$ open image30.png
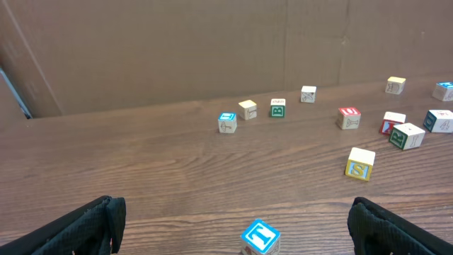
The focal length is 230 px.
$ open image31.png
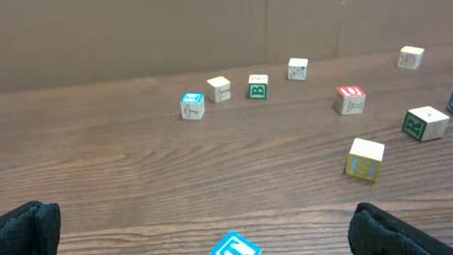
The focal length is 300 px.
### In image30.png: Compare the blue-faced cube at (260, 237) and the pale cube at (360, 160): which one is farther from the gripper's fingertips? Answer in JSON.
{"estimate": "pale cube"}

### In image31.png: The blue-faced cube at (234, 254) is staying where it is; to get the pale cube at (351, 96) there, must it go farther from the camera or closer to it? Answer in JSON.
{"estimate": "closer"}

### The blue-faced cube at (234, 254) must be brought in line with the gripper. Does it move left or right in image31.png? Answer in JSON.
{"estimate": "left"}

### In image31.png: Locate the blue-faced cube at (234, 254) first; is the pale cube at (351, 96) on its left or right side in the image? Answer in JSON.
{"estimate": "right"}

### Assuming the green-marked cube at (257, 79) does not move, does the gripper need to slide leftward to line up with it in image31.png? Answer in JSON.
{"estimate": false}

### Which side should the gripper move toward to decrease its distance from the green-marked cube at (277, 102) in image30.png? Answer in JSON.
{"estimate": "right"}

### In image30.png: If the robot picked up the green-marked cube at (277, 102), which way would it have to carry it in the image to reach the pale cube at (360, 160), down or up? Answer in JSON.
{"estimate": "down"}

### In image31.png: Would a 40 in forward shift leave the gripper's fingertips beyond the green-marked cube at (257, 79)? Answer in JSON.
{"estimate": true}

